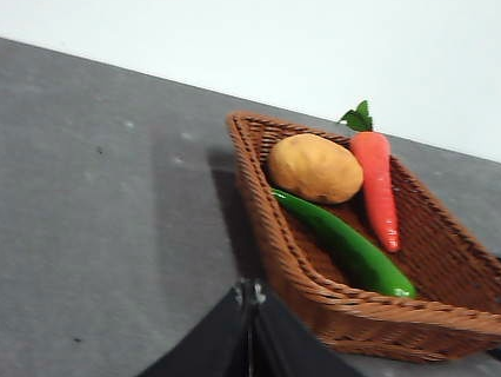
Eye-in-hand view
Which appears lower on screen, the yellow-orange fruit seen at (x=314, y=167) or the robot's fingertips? the robot's fingertips
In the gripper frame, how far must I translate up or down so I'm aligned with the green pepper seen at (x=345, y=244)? down: 4.4in
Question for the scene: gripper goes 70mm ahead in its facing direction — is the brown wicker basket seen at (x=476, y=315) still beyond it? yes
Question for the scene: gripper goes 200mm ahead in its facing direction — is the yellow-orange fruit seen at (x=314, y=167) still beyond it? yes
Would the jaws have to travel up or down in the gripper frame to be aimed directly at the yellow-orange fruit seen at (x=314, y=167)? down
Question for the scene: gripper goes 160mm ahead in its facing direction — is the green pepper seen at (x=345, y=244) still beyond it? yes
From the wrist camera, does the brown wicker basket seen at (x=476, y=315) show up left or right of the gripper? right
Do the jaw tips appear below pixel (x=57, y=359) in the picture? no
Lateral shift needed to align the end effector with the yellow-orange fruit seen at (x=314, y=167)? right: 2.3in
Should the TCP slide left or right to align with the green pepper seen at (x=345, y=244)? right
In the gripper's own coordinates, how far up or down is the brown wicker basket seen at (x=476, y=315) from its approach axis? down: 4.5in
